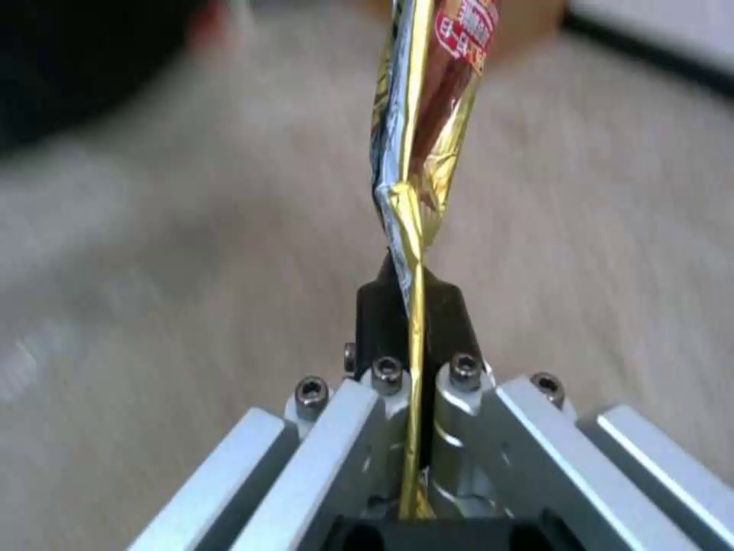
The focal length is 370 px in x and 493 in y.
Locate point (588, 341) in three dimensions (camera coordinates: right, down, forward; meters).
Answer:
(0.210, 0.047, 0.352)

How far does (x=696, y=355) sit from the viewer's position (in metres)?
0.35

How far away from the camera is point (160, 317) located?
345 mm

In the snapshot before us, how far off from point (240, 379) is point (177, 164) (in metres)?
0.27

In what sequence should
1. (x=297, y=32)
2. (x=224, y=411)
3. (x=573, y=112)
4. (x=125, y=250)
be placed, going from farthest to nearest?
(x=297, y=32) → (x=573, y=112) → (x=125, y=250) → (x=224, y=411)

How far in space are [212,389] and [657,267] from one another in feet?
1.54

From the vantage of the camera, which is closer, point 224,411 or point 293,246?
point 224,411

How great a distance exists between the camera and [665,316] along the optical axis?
14.64 inches

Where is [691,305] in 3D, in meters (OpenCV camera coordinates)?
(0.335, 0.023, 0.382)

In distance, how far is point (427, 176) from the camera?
0.12 meters

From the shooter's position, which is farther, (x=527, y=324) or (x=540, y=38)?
(x=540, y=38)

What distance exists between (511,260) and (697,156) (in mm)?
368

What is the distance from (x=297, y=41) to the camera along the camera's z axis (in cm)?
71.6

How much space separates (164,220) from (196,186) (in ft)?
0.18

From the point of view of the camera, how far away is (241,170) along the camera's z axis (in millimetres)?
475

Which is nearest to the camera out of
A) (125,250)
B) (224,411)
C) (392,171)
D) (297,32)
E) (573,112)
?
(392,171)

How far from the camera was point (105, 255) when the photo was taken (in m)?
0.38

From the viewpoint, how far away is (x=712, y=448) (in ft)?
0.98

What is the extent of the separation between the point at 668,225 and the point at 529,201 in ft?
0.55

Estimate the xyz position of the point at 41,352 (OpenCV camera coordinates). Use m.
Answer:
(-0.280, 0.049, 0.320)

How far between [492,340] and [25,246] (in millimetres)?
478

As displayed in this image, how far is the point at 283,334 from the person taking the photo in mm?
341

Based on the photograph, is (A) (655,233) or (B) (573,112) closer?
(A) (655,233)
